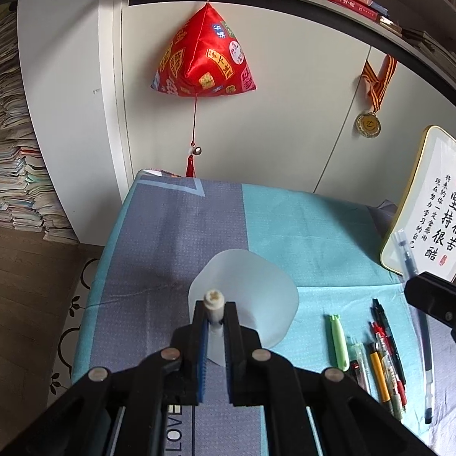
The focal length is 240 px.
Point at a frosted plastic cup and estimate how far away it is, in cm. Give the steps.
Pixel: (254, 280)
Endpoints: (195, 278), (295, 313)
Apparent size = sqrt((295 - 195)**2 + (313 - 278)**2) = 106 px
Physical size ~ 7.4 cm
Distance = focal length * physical size / apparent size = 240 * 7.4 / 106 = 16.8 cm
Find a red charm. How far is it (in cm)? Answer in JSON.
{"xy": [202, 61], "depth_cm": 25.9}
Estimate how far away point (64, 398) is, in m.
0.050
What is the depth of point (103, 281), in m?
0.244
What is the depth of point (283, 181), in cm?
61.1
